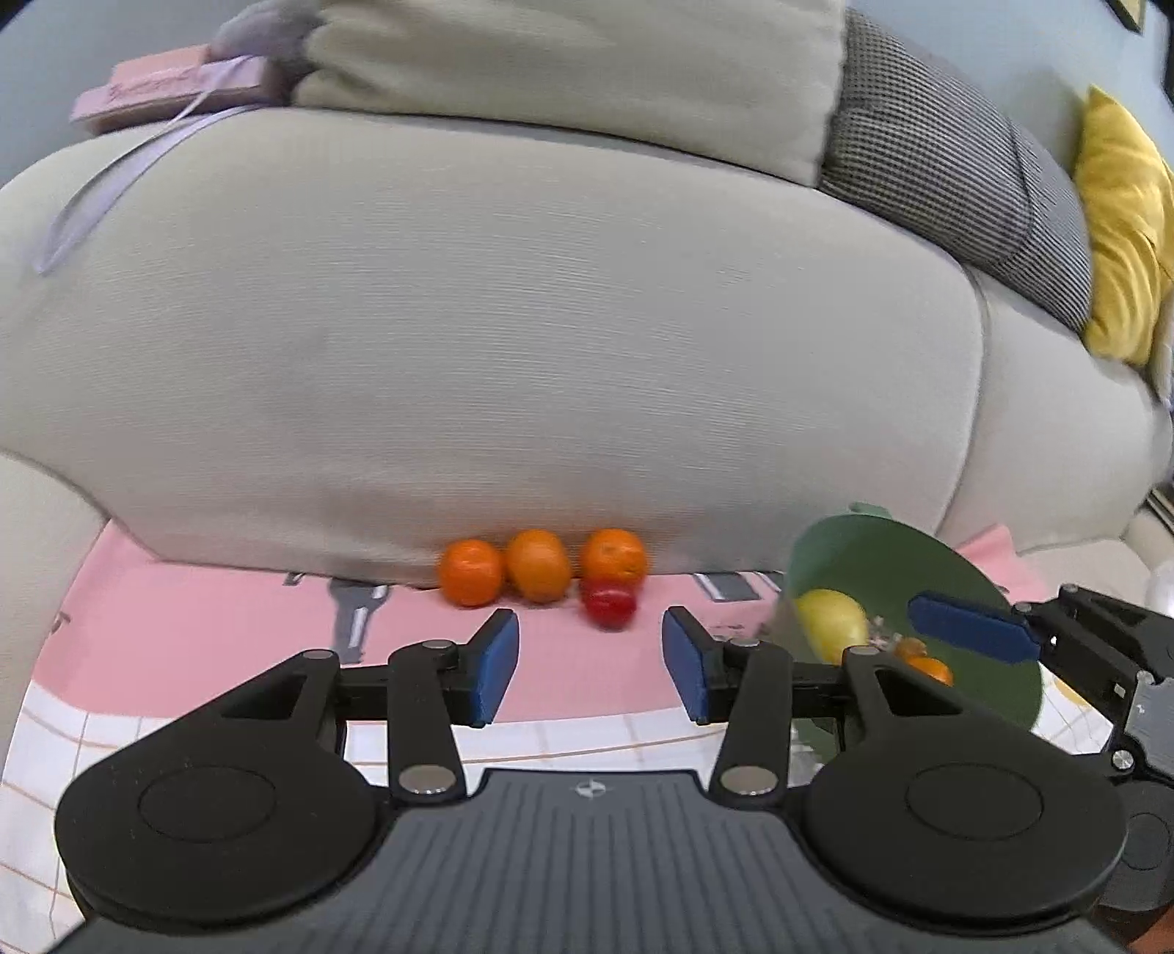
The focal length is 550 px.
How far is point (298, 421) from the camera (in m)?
0.276
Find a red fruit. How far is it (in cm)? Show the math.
Position in the image: (609, 604)
Endpoints: (583, 604), (636, 606)
Apparent size = sqrt((636 - 583)^2 + (606 - 604)^2) = 53 px
Actual size ≈ 3.1 cm
Depth = focal length * actual size / apparent size = 550 * 3.1 / 53 = 32.2 cm
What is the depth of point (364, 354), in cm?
27.3
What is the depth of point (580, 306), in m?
0.298
